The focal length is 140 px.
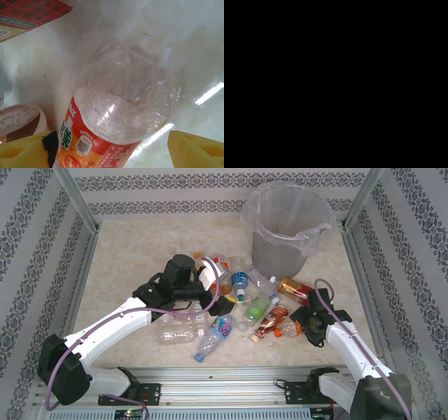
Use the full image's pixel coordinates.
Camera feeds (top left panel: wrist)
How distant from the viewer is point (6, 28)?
0.105m

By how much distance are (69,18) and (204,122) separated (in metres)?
0.146

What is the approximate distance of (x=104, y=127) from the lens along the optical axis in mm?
75

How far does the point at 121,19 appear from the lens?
112 millimetres

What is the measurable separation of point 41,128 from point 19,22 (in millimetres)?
87

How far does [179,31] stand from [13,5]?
4.37 inches

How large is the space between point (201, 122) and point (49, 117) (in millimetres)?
150

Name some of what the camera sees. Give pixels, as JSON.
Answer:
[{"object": "orange-label bottle", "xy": [115, 119]}]

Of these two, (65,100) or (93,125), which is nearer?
(93,125)

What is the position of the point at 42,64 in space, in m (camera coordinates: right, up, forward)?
(-0.073, 0.022, 0.142)

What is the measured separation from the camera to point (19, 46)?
14.5cm

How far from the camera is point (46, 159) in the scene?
0.079 m

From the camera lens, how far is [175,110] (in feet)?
0.380

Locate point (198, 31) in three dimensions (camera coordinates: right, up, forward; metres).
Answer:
(0.063, 0.039, 0.099)

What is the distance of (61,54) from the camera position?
0.134 meters

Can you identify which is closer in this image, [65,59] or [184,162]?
[184,162]

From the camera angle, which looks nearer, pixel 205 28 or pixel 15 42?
pixel 205 28

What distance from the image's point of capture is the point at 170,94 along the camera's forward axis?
0.363 feet
